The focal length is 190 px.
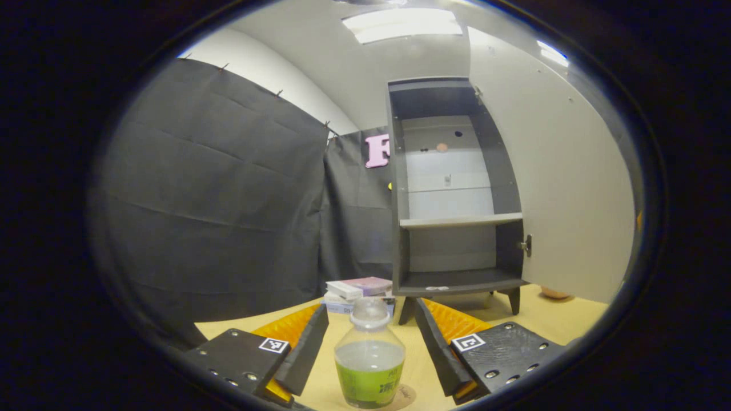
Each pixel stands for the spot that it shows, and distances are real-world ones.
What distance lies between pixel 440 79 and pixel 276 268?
1.442m

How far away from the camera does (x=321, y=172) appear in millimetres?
1504

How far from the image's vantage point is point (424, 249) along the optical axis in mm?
733

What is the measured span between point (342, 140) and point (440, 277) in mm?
1518

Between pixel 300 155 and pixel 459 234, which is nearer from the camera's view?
pixel 459 234

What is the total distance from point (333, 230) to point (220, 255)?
0.789 m

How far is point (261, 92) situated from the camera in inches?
37.79

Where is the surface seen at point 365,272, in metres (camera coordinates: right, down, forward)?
(-0.004, 0.472, 1.110)

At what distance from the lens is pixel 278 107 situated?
1.127 meters

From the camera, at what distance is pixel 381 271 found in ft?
3.538

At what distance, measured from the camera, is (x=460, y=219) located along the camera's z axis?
1.452 feet

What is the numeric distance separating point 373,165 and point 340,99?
7.351ft

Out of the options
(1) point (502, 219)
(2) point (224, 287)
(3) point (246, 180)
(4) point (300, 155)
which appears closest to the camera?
(1) point (502, 219)

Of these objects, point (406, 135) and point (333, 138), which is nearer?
point (406, 135)

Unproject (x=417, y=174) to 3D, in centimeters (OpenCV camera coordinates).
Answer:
(23.6, -17.5, 81.2)

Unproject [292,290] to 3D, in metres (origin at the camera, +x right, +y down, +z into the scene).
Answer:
(-0.474, 0.604, 0.995)

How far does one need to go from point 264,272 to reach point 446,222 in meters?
0.996

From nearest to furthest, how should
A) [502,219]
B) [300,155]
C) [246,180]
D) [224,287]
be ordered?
[502,219] < [224,287] < [246,180] < [300,155]

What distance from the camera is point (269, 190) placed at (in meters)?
1.035

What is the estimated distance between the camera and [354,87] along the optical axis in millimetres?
2376

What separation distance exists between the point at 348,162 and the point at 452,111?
954 mm

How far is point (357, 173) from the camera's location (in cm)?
141.3

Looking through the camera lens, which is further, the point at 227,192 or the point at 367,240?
the point at 367,240
